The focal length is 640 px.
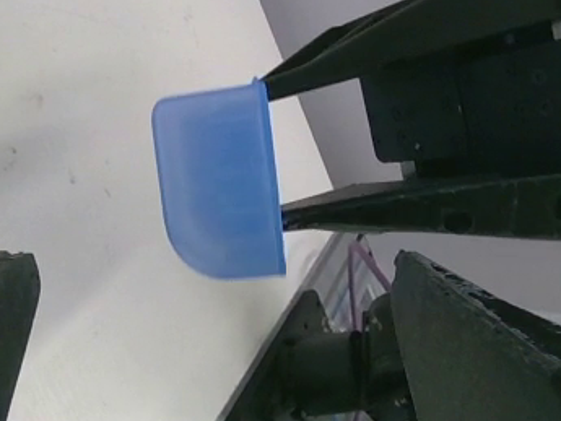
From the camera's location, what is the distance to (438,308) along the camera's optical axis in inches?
4.73

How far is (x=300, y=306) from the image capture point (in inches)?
22.58

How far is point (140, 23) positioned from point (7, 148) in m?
0.184

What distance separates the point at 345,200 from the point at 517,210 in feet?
0.178

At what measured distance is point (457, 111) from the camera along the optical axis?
236mm

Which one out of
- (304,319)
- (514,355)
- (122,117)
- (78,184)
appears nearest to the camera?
(514,355)

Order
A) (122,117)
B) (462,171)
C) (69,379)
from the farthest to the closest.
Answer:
(122,117) > (69,379) > (462,171)

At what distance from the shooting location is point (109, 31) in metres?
0.424

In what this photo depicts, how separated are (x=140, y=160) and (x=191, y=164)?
0.843 feet

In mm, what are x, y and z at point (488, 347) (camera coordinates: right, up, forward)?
(31, -20, 99)

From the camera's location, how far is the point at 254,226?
172 millimetres

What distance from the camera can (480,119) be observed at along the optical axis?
22.9 centimetres

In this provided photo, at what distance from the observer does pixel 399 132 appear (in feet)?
0.849

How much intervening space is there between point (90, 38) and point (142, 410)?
235 mm

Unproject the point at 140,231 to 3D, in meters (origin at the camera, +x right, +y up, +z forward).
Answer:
(-0.089, -0.013, 0.401)

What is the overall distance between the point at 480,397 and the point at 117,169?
32.6 centimetres

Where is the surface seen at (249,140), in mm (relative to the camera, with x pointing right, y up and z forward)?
(-8, 19, 171)

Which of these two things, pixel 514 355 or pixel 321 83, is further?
pixel 321 83

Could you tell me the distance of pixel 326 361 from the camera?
1.614 feet

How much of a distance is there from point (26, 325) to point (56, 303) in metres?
0.192

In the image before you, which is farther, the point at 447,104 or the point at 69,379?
the point at 69,379

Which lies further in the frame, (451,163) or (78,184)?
(78,184)

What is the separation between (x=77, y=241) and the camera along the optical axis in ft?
1.139
